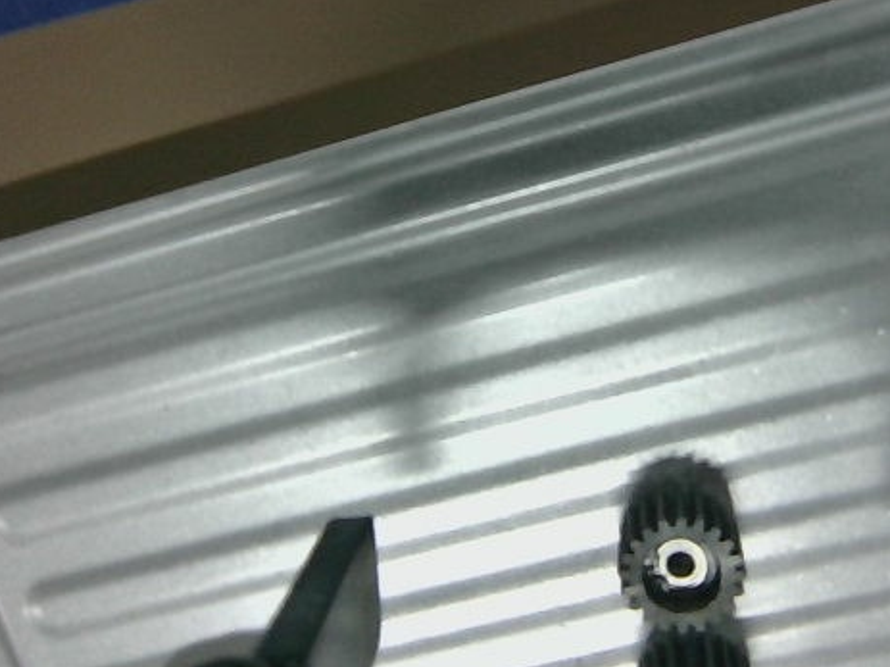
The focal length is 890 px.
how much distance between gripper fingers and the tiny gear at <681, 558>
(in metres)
0.008
